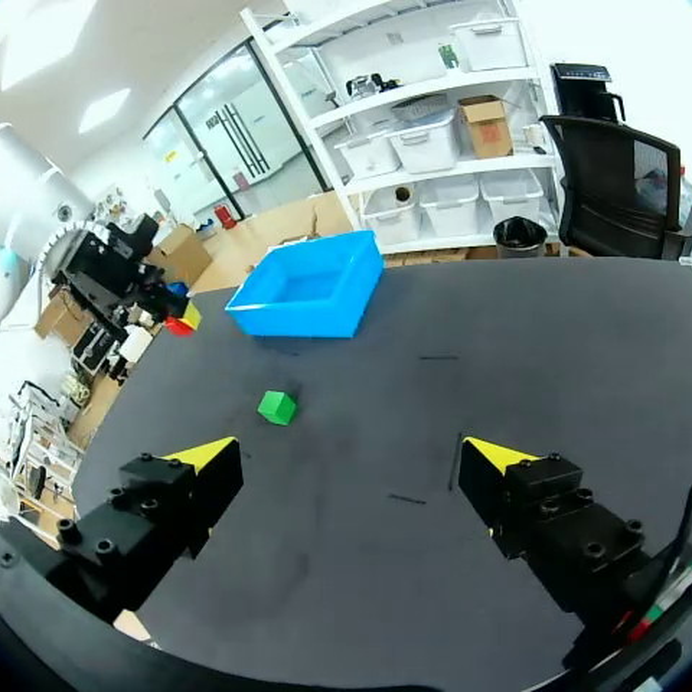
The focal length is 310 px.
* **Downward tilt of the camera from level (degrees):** 42 deg
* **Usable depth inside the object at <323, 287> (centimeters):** 6.8cm
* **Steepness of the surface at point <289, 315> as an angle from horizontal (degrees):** 90 deg
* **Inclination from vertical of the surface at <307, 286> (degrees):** 86 deg
